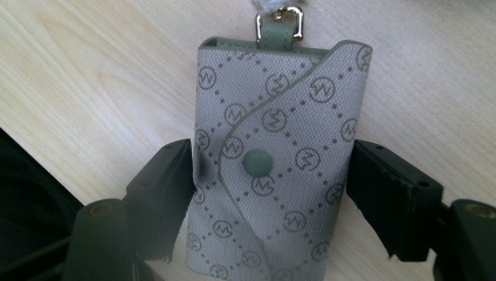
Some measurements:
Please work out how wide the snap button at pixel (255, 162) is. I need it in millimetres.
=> 10 mm
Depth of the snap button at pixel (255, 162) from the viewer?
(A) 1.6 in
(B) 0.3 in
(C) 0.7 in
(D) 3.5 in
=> (D)
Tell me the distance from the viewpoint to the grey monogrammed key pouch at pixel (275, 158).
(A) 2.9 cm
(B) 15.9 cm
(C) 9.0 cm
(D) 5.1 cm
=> (C)
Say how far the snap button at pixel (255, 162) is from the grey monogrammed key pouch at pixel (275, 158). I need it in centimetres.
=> 0.7 cm
